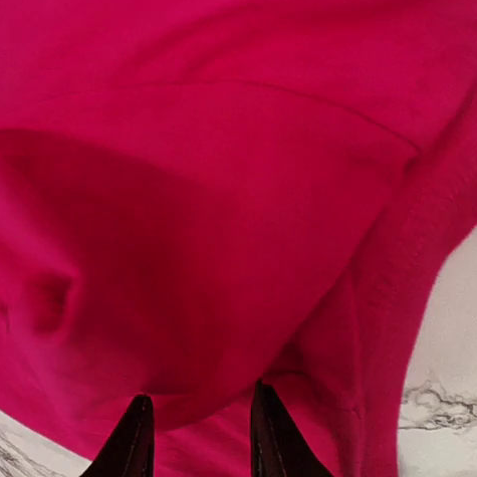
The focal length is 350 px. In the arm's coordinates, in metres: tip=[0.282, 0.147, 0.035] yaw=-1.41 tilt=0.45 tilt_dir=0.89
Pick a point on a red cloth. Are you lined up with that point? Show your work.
Red cloth: pixel (177, 200)
Going straight down, the gripper lands at: (210, 378)
Error right in the image: about -0.012 m
Error up in the image: about 0.060 m
Image right, in the arm's axes = (cos(yaw), sin(yaw)) = (cos(-1.41), sin(-1.41)) = (0.160, -0.987)
Image up, in the arm's axes = (-sin(yaw), cos(yaw)) = (0.987, 0.160)
Move = error right * image right + error up * image up = -0.012 * (0.160, -0.987) + 0.060 * (0.987, 0.160) = (0.057, 0.021) m
Goal = tip + move = (0.282, 0.147) + (0.057, 0.021) = (0.339, 0.168) m
Length of the move = sqrt(0.057^2 + 0.021^2) = 0.061 m
Lined up (within 0.02 m)? 0.061 >= 0.02, so no
